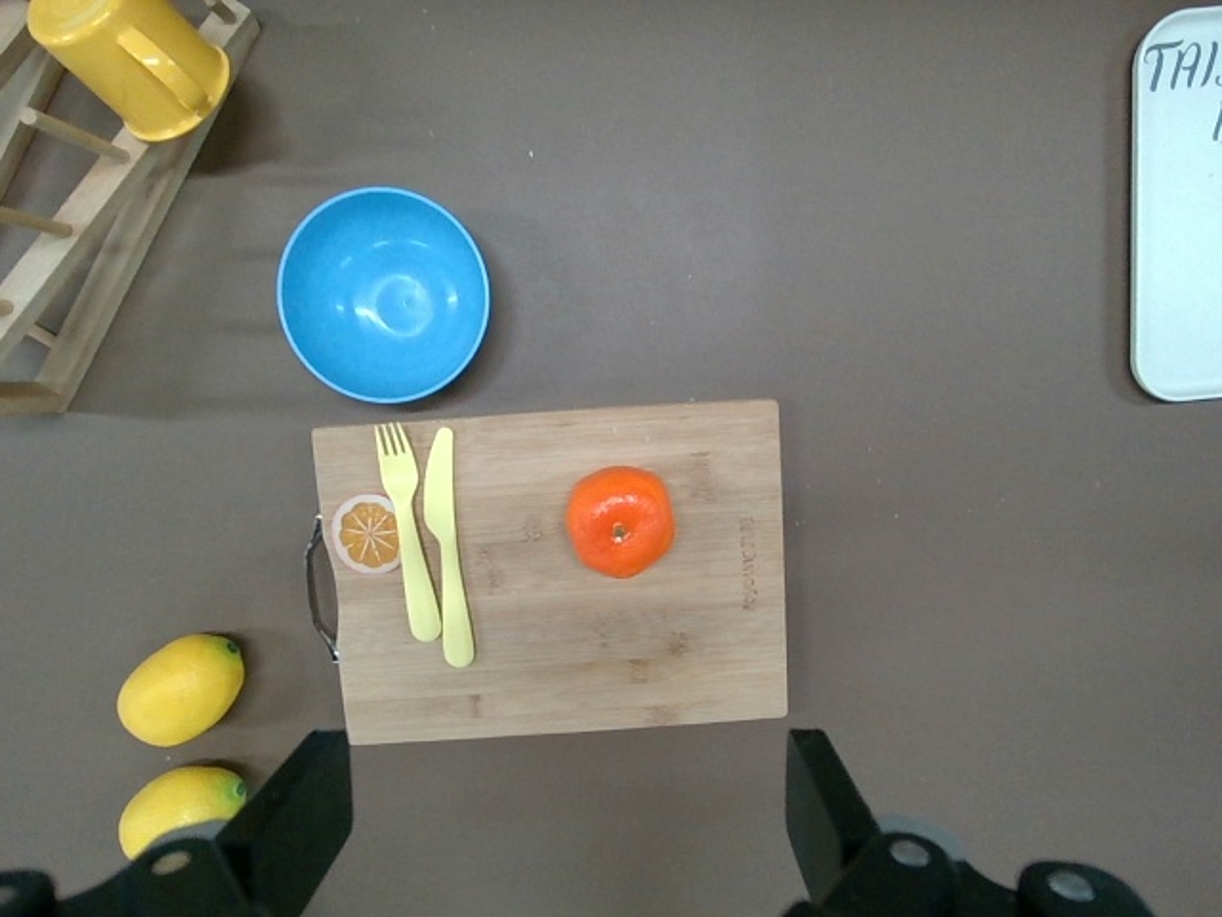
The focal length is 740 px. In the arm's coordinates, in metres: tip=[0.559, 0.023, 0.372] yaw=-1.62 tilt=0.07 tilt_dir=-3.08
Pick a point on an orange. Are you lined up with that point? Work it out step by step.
Orange: at (617, 520)
Going straight down, the gripper lands at: (597, 483)
Error right in the image ≈ 0.012 m
Error up in the image ≈ -0.021 m
Image right, in the arm's axes = (cos(yaw), sin(yaw)) = (cos(-1.62), sin(-1.62)) = (-0.049, -0.999)
Image up, in the arm's axes = (-sin(yaw), cos(yaw)) = (0.999, -0.049)
Move = error right × image right + error up × image up = 0.012 × (-0.049, -0.999) + (-0.021) × (0.999, -0.049) = (-0.022, -0.011) m
Target = tip + move = (0.559, 0.023) + (-0.022, -0.011) = (0.537, 0.012) m
Distance to move = √((-0.022)² + (-0.011)²) = 0.025 m
Lined up (within 0.02 m)? 0.025 ≥ 0.02, so no
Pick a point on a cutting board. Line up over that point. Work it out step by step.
Cutting board: at (583, 650)
Going straight down, the gripper lands at: (597, 483)
Error right in the image ≈ -0.015 m
Error up in the image ≈ -0.131 m
Image right, in the arm's axes = (cos(yaw), sin(yaw)) = (cos(-1.62), sin(-1.62)) = (-0.049, -0.999)
Image up, in the arm's axes = (-sin(yaw), cos(yaw)) = (0.999, -0.049)
Move = error right × image right + error up × image up = -0.015 × (-0.049, -0.999) + (-0.131) × (0.999, -0.049) = (-0.130, 0.021) m
Target = tip + move = (0.559, 0.023) + (-0.130, 0.021) = (0.429, 0.044) m
Distance to move = √((-0.130)² + 0.021²) = 0.132 m
Lined up already (within 0.02 m)? 0.132 ≥ 0.02, so no
